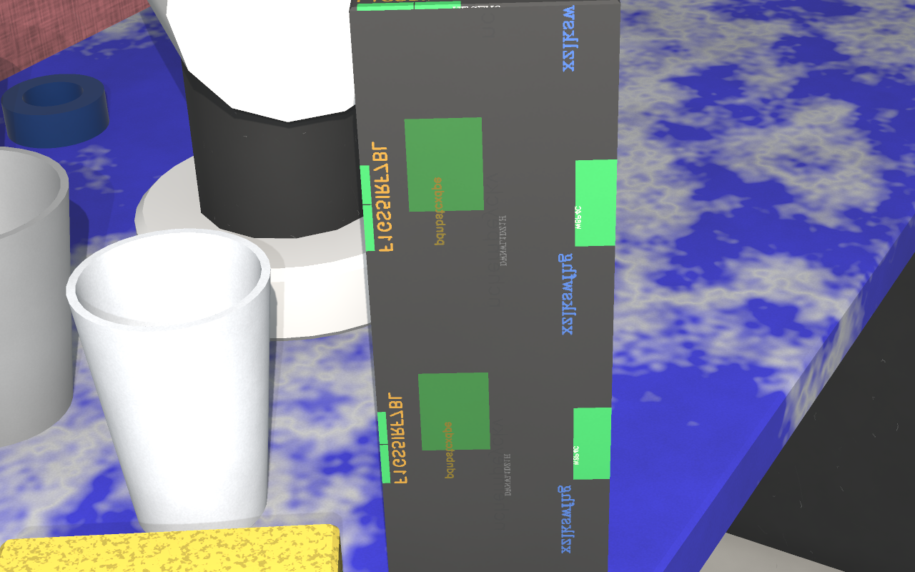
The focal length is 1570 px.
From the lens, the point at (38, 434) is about twenty-four inches away.
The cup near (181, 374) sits twenty inches from the camera.
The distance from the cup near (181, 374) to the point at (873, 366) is forty-two inches.
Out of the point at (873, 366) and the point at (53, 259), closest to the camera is the point at (53, 259).
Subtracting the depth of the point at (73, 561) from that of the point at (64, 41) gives twenty-nine inches.
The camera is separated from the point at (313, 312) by twenty-five inches.
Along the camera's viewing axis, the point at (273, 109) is twenty-four inches out.
